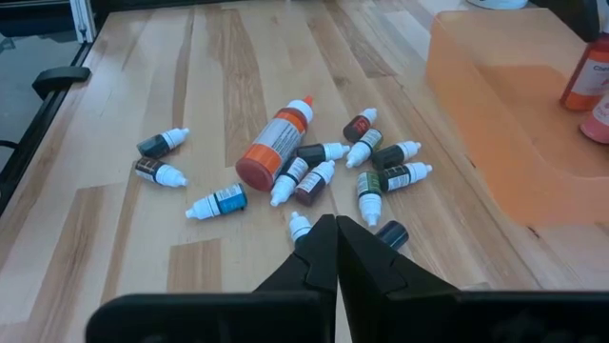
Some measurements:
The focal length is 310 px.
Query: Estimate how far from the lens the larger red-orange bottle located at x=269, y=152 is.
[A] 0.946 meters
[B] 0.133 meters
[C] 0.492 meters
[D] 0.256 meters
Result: D
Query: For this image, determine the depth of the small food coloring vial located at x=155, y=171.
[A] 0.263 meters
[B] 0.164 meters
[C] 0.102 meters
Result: A
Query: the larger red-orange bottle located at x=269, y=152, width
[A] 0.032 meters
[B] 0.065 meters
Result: A
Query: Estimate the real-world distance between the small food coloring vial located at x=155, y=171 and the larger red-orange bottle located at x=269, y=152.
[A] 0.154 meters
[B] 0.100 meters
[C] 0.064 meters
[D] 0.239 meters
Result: B
